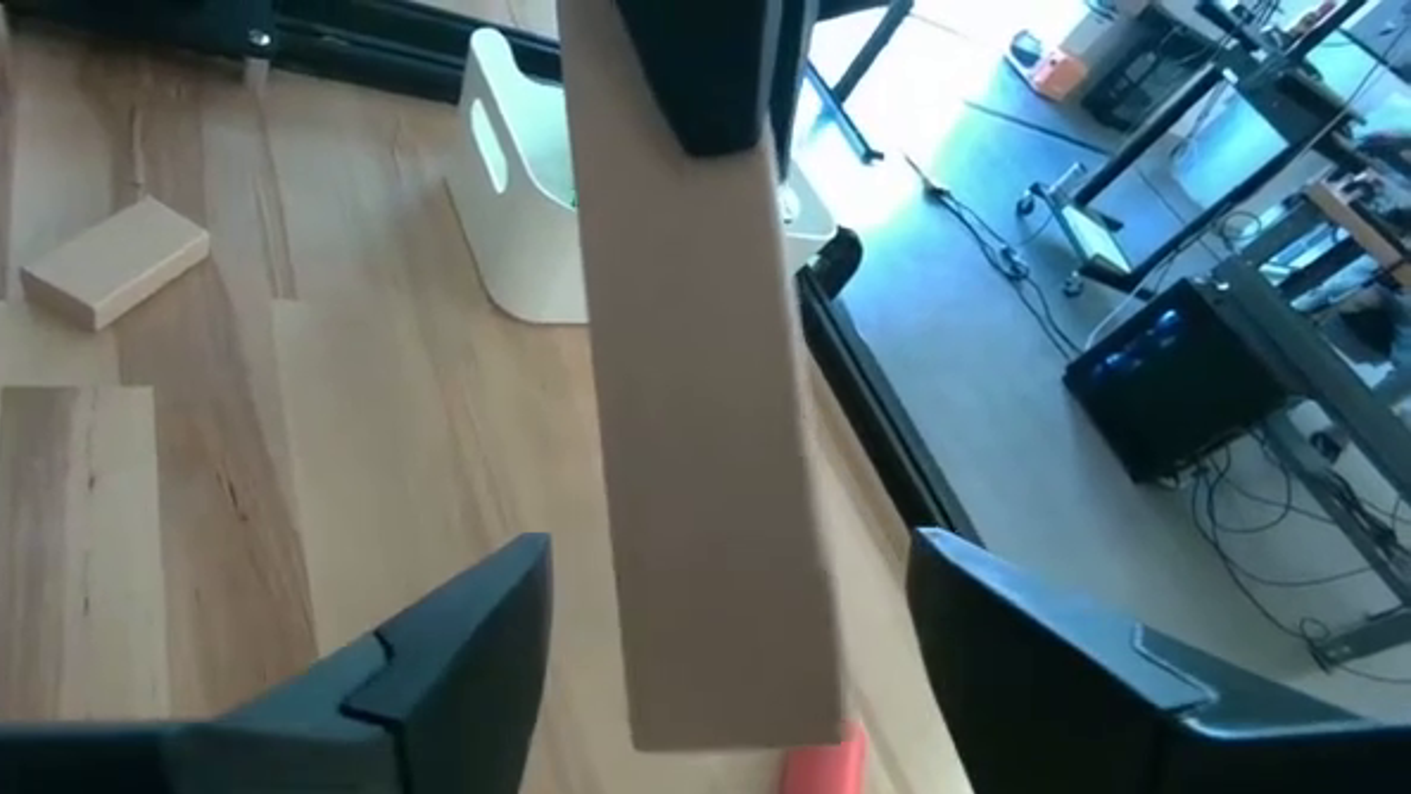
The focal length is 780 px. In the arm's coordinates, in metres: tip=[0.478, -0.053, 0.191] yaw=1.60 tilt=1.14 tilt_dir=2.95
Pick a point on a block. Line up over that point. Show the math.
Block: at (699, 407)
Where the gripper would land: (743, 560)
Error right in the picture ~ -0.013 m
Error up in the picture ~ 0.014 m
Picture right, in the arm's axes = (cos(yaw), sin(yaw)) = (cos(1.60), sin(1.60)) = (-0.029, 1.000)
Picture up, in the arm's axes = (-sin(yaw), cos(yaw)) = (-1.000, -0.029)
Move = error right * picture right + error up * picture up = -0.013 * (-0.029, 1.000) + 0.014 * (-1.000, -0.029) = (-0.014, -0.013) m
Target = tip + move = (0.478, -0.053) + (-0.014, -0.013) = (0.464, -0.066) m
Distance to move = sqrt((-0.014)**2 + (-0.013)**2) = 0.019 m
Lined up before the move (within 0.02 m)? 0.019 < 0.02, so yes
